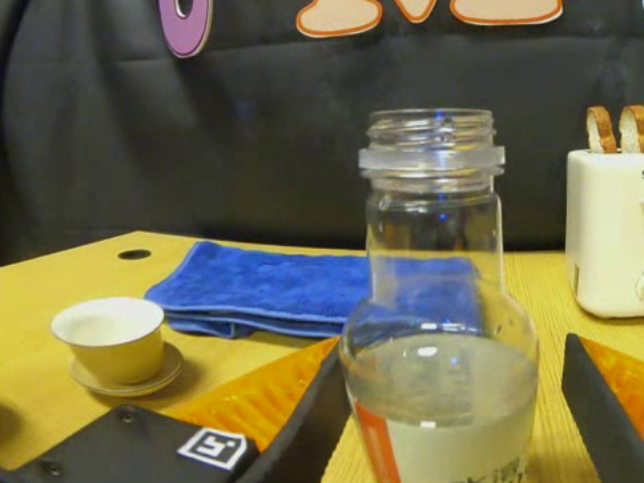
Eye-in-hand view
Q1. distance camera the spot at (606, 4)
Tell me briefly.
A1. Depth: 14.3in.

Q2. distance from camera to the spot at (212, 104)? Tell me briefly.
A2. 25.7in.

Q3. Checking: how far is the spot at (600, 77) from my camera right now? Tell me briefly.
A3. 15.9in or so.

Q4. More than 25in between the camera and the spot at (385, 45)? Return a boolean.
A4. false

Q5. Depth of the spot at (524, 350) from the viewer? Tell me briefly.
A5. Maybe 4.2in.

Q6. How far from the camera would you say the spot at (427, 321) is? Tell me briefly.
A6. Looks like 4.1in.

